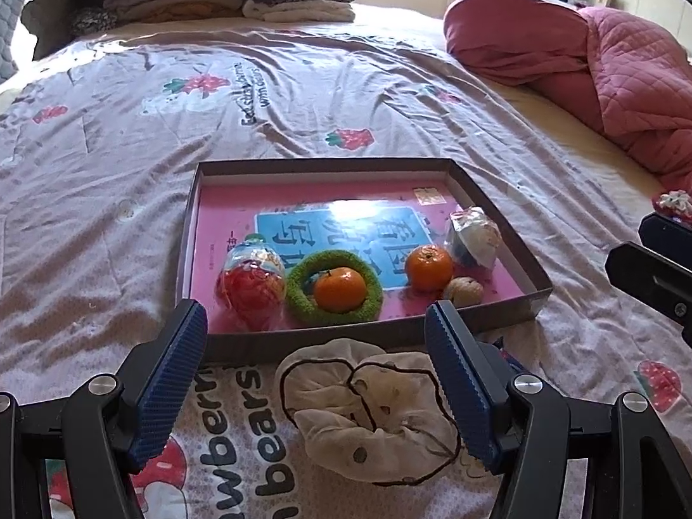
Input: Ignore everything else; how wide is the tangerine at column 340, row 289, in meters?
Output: 0.040 meters
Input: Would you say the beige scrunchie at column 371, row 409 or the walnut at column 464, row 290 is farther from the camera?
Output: the walnut
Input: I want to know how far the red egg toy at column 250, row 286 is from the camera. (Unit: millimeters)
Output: 250 millimeters
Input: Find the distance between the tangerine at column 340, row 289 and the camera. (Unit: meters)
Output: 0.278 meters
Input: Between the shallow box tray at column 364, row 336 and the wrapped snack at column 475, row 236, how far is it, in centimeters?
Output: 13.1 centimeters
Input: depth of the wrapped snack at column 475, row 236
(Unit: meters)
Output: 0.312 meters
